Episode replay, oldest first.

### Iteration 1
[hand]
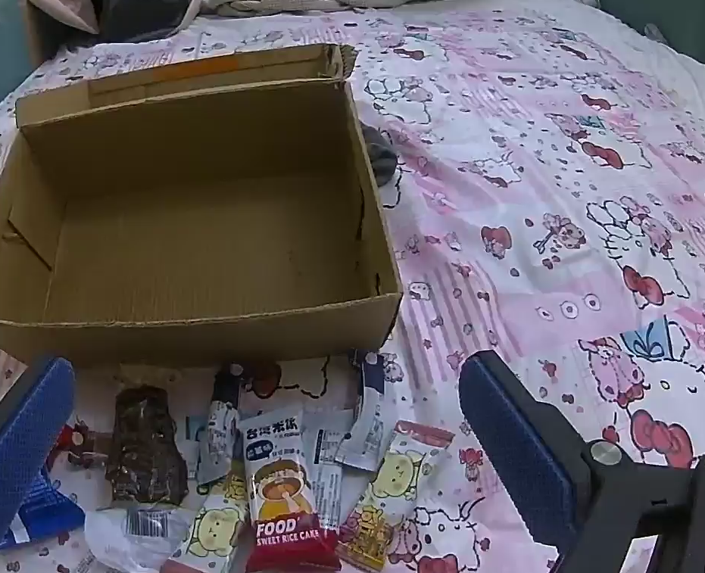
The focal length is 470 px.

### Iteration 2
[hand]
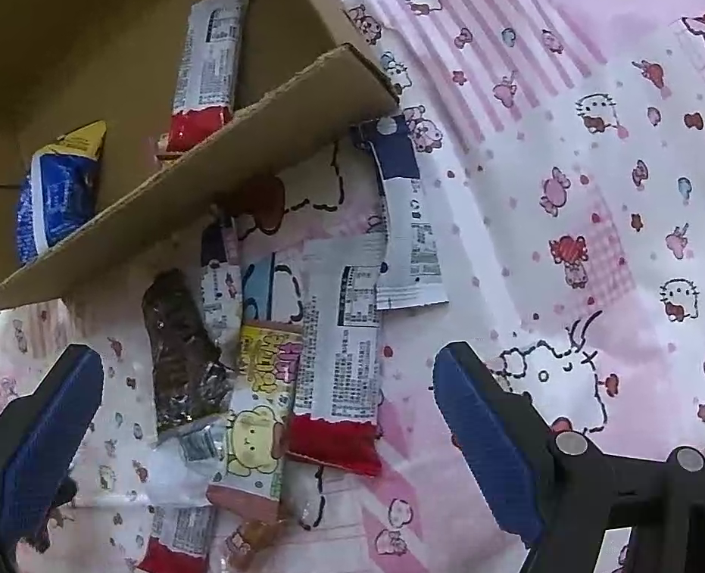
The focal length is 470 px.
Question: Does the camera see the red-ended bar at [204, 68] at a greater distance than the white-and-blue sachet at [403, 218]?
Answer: Yes.

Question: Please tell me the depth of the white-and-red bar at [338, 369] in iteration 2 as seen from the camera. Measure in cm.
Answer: Roughly 19.5 cm.

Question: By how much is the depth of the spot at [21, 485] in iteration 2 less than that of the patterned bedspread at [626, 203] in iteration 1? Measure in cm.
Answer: 35.5 cm.

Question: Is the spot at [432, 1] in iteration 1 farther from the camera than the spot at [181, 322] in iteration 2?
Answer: Yes.

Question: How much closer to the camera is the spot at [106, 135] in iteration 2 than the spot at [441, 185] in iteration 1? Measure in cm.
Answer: 17.4 cm.

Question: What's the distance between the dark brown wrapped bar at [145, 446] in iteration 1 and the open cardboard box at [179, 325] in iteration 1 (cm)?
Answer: Roughly 9.0 cm.

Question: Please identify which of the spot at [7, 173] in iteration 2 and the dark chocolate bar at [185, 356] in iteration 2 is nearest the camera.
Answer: The dark chocolate bar at [185, 356] in iteration 2.

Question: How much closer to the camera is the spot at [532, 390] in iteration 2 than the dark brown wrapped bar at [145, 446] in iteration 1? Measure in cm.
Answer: 8.8 cm.

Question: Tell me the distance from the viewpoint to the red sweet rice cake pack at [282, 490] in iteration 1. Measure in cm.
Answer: Roughly 23.6 cm.

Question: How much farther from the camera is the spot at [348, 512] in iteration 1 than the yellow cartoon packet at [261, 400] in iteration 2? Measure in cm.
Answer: 4.6 cm.

